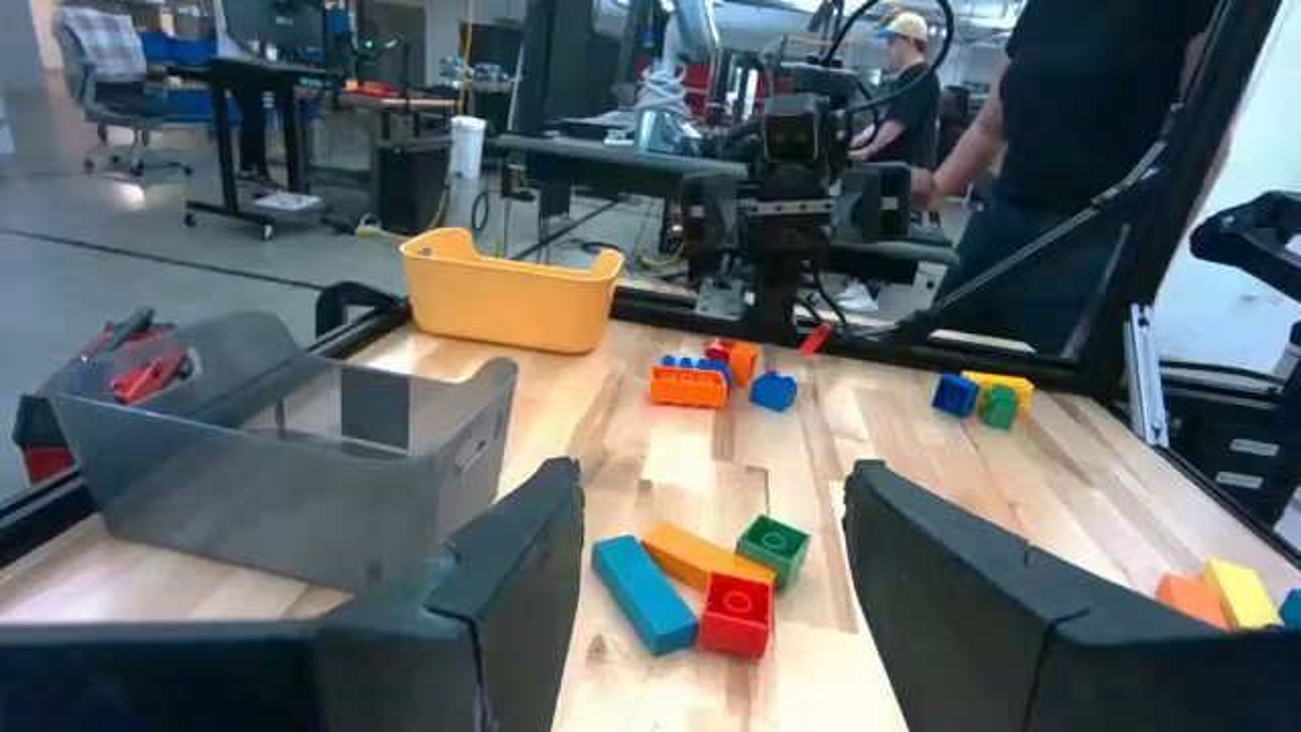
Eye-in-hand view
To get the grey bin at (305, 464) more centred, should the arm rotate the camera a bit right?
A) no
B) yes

A

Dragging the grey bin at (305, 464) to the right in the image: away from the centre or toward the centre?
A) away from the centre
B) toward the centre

B

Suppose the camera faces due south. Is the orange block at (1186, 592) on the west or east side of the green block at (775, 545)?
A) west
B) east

A

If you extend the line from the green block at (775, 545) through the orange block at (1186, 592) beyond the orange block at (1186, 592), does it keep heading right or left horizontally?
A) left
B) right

B

